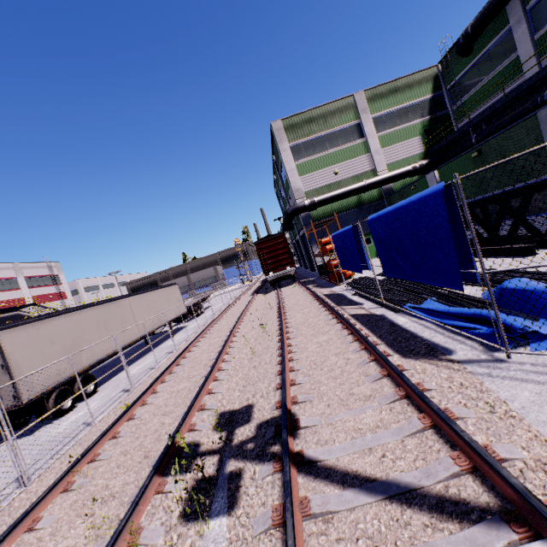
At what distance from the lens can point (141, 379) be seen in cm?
1084

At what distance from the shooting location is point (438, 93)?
2522 centimetres

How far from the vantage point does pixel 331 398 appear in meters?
5.00

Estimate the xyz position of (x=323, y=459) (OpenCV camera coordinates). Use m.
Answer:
(0.67, 2.49, 3.66)

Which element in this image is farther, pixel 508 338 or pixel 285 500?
pixel 508 338

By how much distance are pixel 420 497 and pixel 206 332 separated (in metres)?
13.5

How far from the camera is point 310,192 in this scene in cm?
2591

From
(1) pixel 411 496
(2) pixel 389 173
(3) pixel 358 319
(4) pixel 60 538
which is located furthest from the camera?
(2) pixel 389 173

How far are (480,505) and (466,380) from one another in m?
2.22

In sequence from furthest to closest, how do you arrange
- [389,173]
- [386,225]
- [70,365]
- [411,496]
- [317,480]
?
1. [389,173]
2. [70,365]
3. [386,225]
4. [317,480]
5. [411,496]

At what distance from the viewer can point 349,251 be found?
11.8 meters

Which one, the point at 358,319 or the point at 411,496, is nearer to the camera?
the point at 411,496

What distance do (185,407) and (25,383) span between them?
722cm

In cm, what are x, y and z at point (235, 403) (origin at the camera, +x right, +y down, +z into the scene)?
(-86, 294, 616)

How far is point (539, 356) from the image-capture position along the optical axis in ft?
14.6

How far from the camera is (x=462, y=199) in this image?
444 cm

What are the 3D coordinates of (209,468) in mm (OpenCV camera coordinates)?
(-1002, 3074, 4305)

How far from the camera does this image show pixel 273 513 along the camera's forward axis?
3.04 meters

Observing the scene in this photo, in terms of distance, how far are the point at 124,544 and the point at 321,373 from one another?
13.5 ft

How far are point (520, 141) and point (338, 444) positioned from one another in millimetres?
14912

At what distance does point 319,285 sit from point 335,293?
17.3 ft

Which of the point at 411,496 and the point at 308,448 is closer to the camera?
the point at 411,496

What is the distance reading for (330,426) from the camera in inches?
169
